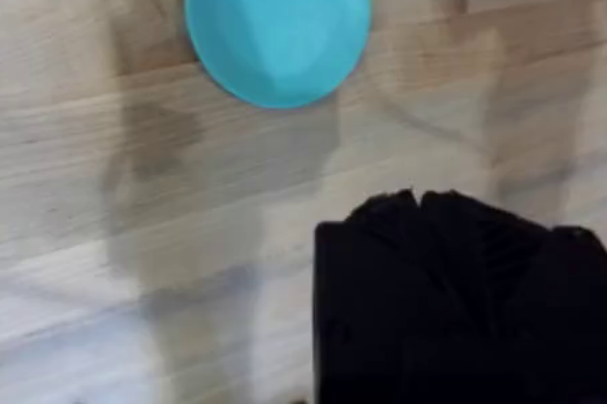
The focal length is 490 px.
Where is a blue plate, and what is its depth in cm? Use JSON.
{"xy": [277, 2], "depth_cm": 28.7}
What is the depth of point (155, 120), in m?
0.282
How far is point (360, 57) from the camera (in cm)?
32.3
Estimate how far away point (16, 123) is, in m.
0.254
